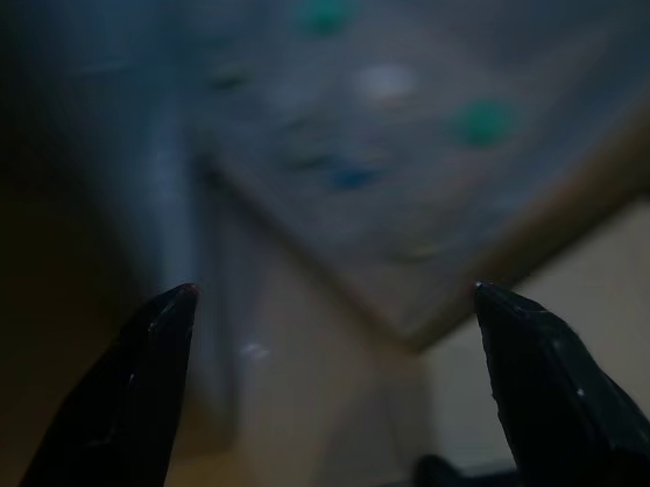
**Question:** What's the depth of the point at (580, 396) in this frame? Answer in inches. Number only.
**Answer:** 2.9

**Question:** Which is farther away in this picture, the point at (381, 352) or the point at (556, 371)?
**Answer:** point at (381, 352)

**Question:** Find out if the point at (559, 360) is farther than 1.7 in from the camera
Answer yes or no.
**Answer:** Yes

